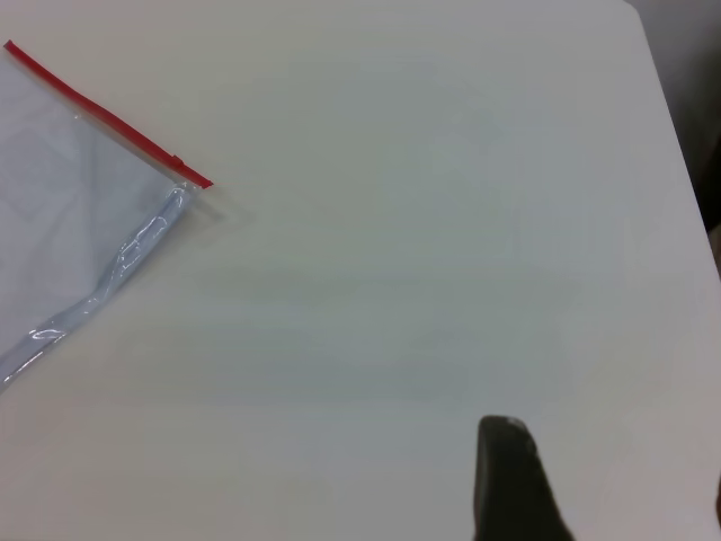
[request] camera to the surface at <65, 503> distance pls
A: 181.9 cm
B: 90.2 cm
C: 44.7 cm
[reply] C
[request] What is the depth value of the surface at <45, 250>?
A: 27.9 cm
B: 52.8 cm
[reply] B
[request] Which of these two is further from the camera: the surface at <34, 36>, the surface at <69, 524>?
A: the surface at <34, 36>
B: the surface at <69, 524>
[reply] A
[request] Need the closer of the surface at <366, 508> and the surface at <423, 24> to the camera.
A: the surface at <366, 508>
B: the surface at <423, 24>
[reply] A
[request] Looking at this photo, what's the depth of the surface at <355, 427>?
A: 47.3 cm
B: 23.6 cm
C: 11.8 cm
[reply] A
